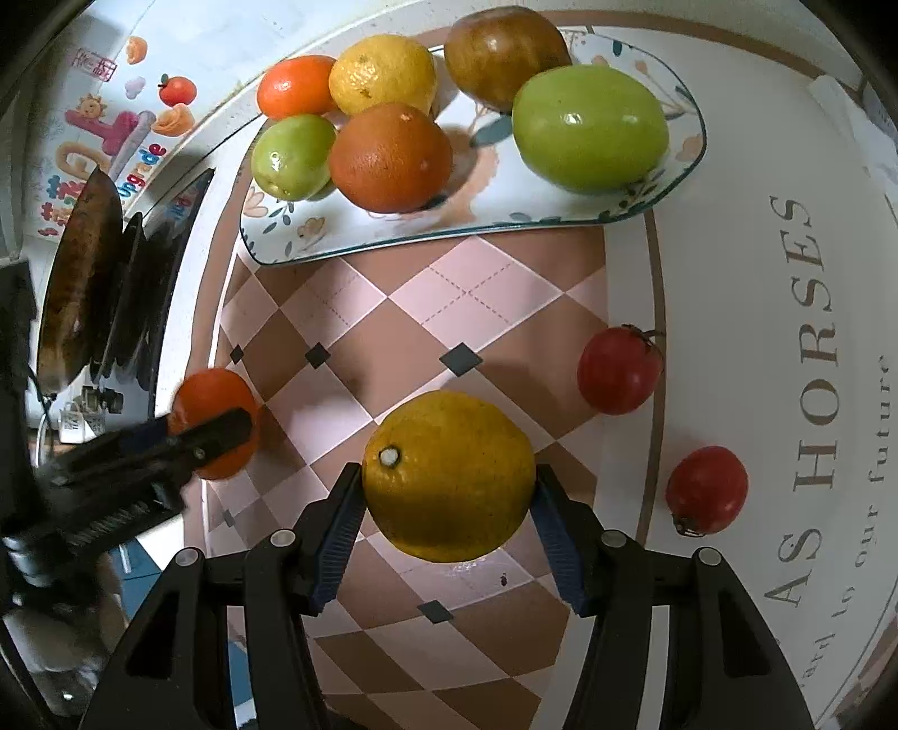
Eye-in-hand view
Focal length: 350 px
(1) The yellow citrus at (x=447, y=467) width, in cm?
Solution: 5.1 centimetres
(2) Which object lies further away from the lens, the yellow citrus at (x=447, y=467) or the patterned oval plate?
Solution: The patterned oval plate
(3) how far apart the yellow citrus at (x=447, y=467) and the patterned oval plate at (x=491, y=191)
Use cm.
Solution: 12.2 centimetres
